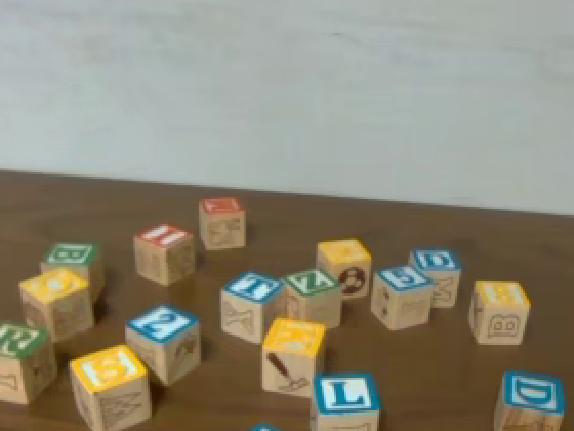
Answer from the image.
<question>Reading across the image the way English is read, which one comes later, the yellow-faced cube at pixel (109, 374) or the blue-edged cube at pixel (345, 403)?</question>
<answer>the blue-edged cube</answer>
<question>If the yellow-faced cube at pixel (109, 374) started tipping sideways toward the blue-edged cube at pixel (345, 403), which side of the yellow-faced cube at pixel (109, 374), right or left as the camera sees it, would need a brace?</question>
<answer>right</answer>
